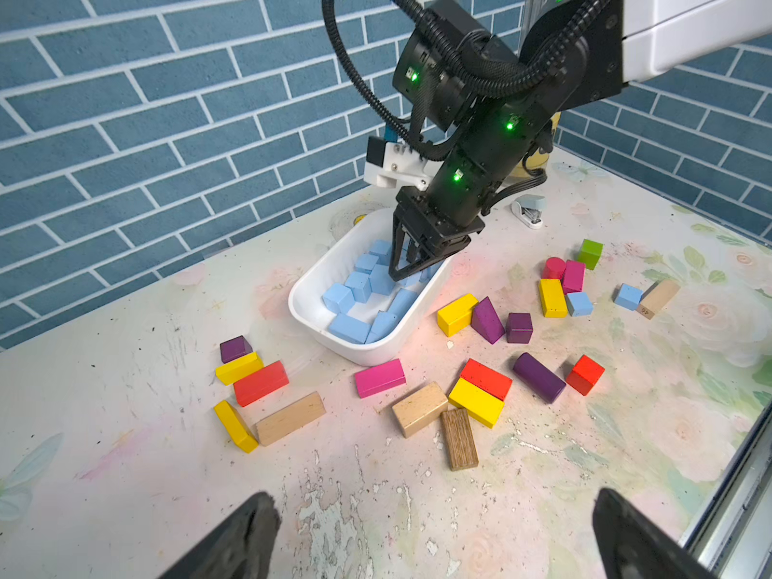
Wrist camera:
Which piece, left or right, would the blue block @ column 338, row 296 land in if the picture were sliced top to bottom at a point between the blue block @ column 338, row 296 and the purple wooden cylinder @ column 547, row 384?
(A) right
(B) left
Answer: (B)
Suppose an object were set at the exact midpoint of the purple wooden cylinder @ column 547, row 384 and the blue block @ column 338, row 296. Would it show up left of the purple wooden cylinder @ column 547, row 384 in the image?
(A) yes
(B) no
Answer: (A)
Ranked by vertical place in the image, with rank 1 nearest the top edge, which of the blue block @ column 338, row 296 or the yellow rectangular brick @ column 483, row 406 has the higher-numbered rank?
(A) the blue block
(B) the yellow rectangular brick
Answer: (B)
